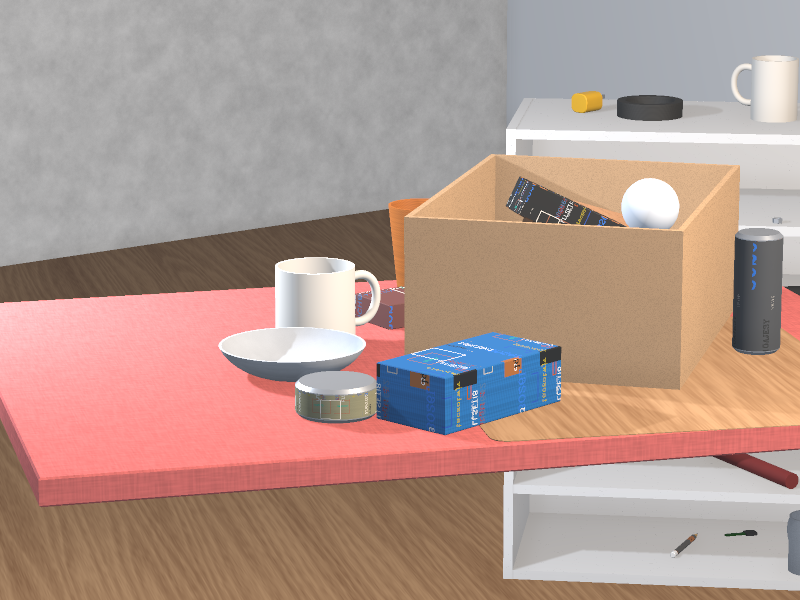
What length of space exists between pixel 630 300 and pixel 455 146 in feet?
14.22

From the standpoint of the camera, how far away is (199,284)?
6.27m

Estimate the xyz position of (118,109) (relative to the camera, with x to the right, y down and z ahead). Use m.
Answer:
(-0.667, -0.451, 6.576)

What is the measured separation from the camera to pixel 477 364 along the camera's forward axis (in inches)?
109.71

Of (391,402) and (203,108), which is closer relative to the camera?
(391,402)

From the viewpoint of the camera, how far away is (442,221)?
9.666 feet

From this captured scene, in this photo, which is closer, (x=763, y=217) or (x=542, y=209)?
(x=542, y=209)

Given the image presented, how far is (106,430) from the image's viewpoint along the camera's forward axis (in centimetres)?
277.1

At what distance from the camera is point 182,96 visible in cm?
668.0

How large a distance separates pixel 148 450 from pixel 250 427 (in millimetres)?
126

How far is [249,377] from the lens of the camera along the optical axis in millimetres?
2975

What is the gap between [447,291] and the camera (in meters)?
2.96

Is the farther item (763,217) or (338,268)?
(763,217)

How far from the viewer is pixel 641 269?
2.90 metres

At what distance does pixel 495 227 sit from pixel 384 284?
0.50 m

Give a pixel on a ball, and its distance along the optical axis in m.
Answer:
[650,205], 3.174 m

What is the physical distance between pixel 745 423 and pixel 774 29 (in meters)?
3.81

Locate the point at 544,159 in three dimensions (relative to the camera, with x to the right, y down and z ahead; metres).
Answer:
(0.172, -0.168, 3.309)
